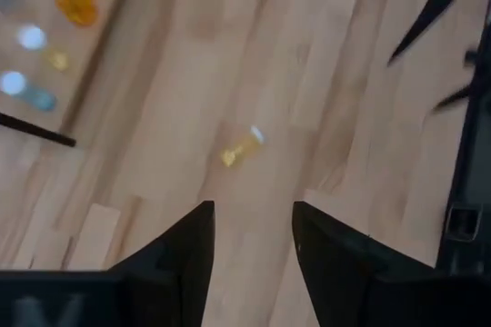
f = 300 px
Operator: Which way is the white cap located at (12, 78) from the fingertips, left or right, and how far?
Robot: Left 242 mm.
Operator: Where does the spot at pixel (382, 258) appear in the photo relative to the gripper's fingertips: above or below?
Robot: Below.
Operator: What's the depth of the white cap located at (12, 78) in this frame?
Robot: Approx. 308 mm.
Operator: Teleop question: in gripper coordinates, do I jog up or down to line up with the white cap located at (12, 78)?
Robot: Up.
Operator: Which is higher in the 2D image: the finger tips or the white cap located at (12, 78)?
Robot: The white cap located at (12, 78).
